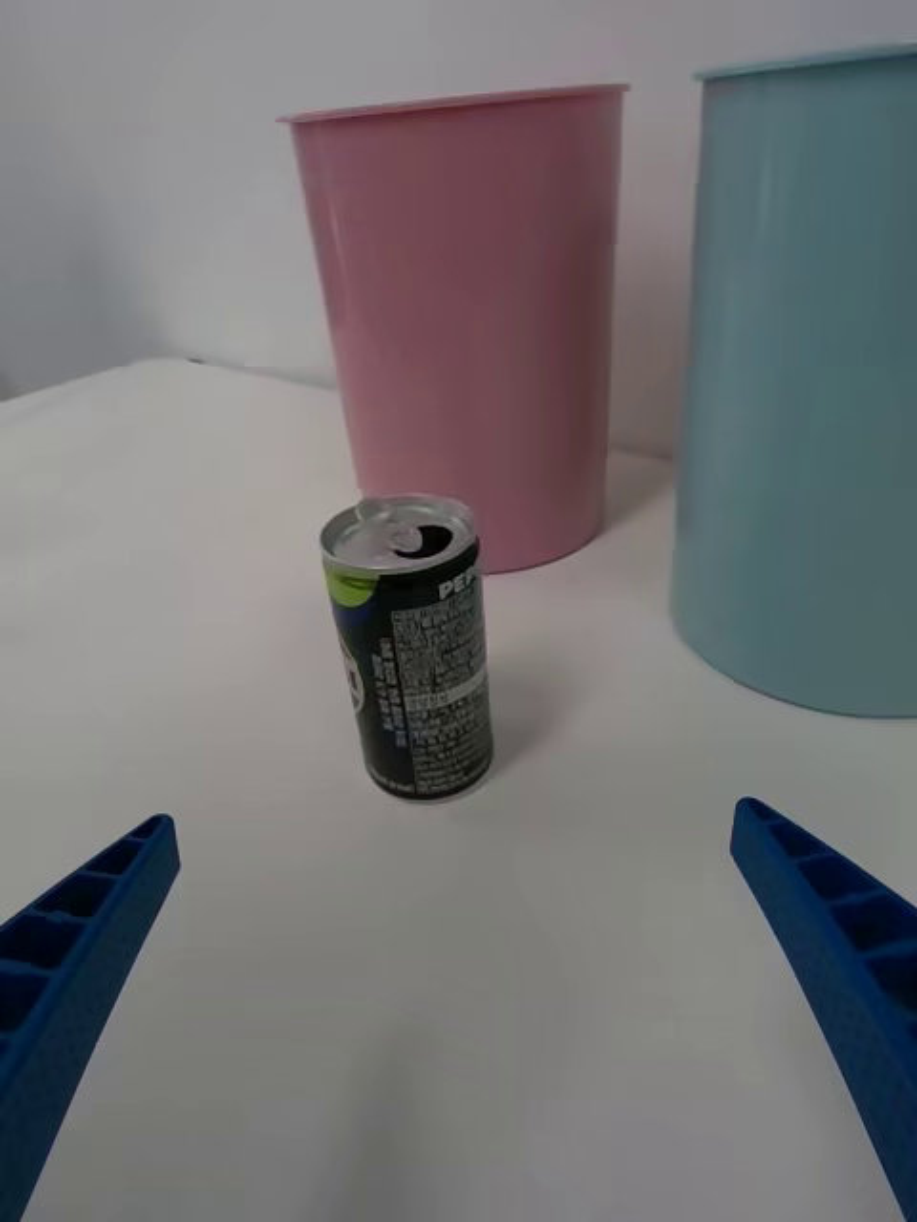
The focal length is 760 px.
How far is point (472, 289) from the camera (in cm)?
33.4
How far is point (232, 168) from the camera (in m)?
0.665
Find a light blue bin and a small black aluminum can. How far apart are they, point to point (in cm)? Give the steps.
Light blue bin: pixel (812, 382), depth ~ 24.1 cm
Small black aluminum can: pixel (411, 652), depth ~ 24.3 cm
Gap across the image ~ 15.6 cm
Depth gap = 24.3 - 24.1 = 0.2 cm
Distance = sqrt(gap across the image**2 + depth gap**2) = sqrt(15.6**2 + 0.2**2) = 15.6 cm
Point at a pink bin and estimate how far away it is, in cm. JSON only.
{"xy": [470, 316], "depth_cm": 34.1}
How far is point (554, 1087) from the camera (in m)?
0.197
